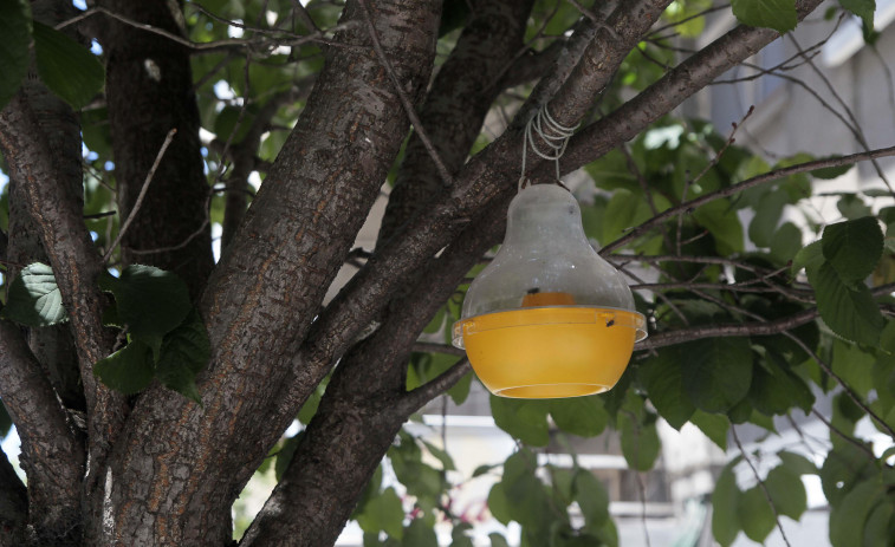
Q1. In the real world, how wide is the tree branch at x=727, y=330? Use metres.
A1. approx. 0.01 m

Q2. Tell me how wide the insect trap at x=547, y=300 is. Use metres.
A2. approx. 0.14 m

